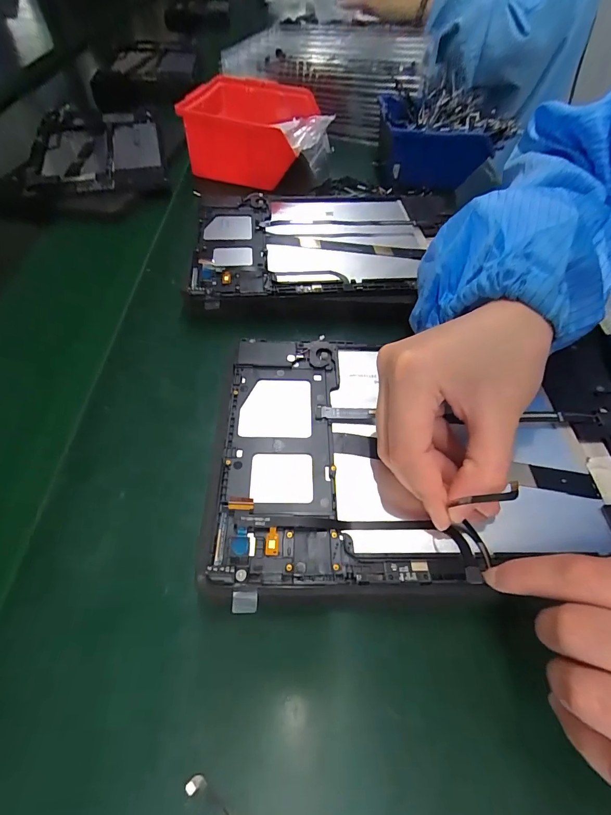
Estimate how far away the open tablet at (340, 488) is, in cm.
21.8
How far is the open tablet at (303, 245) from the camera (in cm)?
33.1
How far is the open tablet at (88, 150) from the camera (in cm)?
45.1
